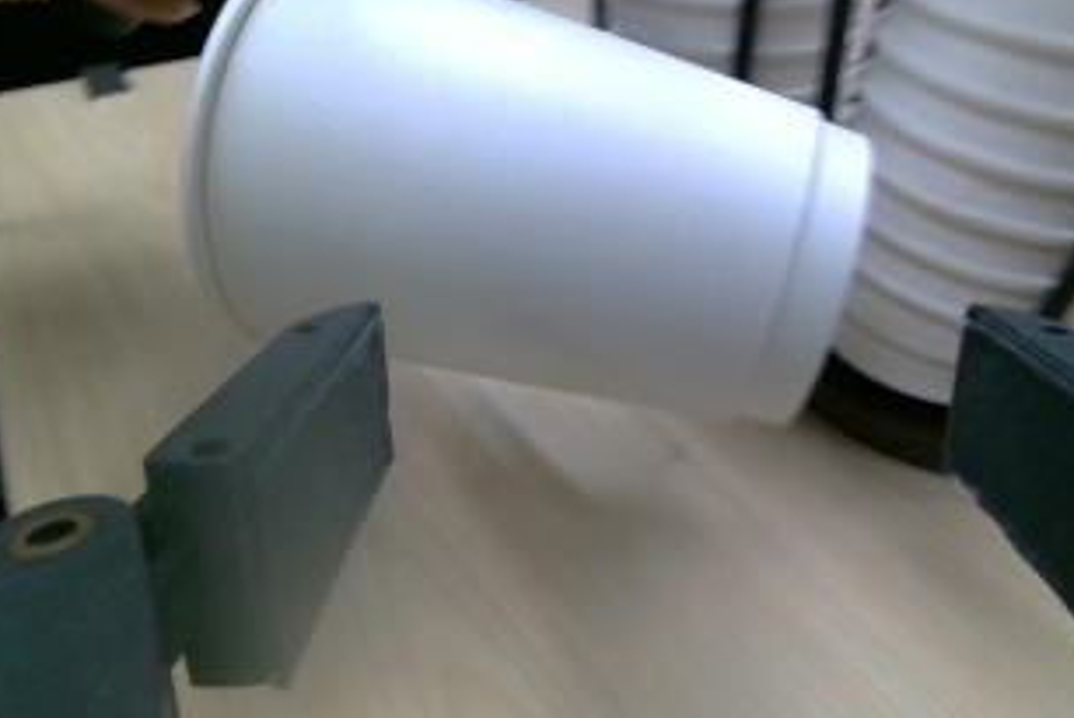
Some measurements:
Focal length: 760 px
Is the breadth of the cup smaller than 0.05 m?

Nope

Give me a length estimate for the cup. No need to be exact.

0.12 m

